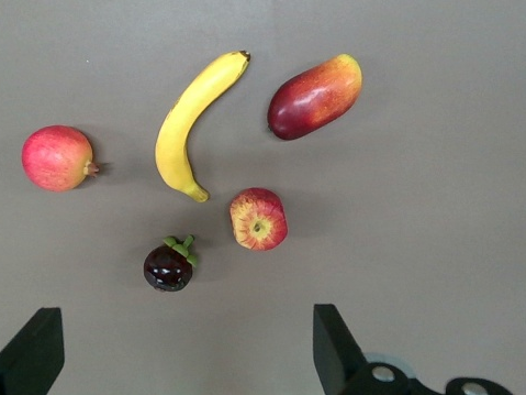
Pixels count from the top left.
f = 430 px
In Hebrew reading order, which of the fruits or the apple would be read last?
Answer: the fruits
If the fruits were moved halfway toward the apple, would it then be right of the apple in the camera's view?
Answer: no
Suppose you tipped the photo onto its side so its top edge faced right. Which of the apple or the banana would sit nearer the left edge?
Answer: the apple
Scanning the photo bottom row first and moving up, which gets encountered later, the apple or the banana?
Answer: the banana
